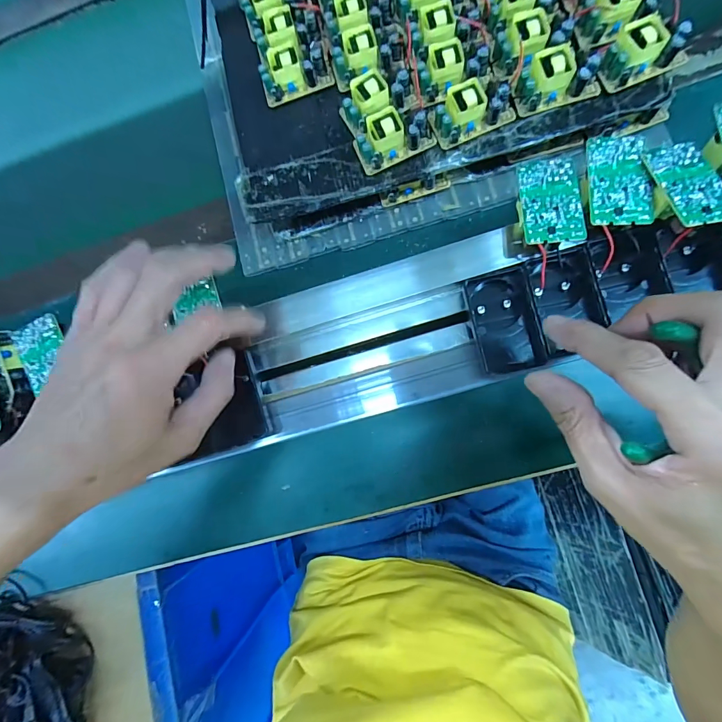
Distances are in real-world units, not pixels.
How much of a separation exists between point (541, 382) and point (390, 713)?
290 mm

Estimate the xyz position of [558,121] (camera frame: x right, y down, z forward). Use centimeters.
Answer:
(16.0, -19.4, 29.4)

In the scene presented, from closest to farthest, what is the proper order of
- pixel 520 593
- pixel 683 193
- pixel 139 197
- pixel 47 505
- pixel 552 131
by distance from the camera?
pixel 47 505
pixel 683 193
pixel 552 131
pixel 520 593
pixel 139 197

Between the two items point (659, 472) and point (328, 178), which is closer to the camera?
point (659, 472)

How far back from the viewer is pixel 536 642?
37.2 centimetres

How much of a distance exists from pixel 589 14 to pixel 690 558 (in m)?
0.38

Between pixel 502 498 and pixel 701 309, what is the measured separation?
330mm

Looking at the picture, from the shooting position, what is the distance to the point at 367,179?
0.31 m

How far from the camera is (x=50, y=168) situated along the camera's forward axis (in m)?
0.42

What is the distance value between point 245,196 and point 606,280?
0.31 meters

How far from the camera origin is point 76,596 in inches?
14.96

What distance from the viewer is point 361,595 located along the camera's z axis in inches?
14.91

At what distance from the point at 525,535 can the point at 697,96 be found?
1.497ft

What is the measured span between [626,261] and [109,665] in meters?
0.61

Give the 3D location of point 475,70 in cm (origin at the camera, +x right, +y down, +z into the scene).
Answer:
(9.1, -23.2, 29.0)

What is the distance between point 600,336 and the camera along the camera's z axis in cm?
17.7

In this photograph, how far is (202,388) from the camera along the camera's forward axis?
0.765ft

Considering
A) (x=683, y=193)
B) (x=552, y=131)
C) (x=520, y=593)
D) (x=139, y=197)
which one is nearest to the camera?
(x=683, y=193)

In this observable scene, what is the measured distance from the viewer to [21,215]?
44.2 centimetres

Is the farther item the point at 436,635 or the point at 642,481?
the point at 436,635

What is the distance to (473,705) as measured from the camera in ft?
0.94

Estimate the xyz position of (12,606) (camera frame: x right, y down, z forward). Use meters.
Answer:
(-0.343, 0.241, 0.357)

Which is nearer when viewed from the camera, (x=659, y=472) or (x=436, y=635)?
(x=659, y=472)
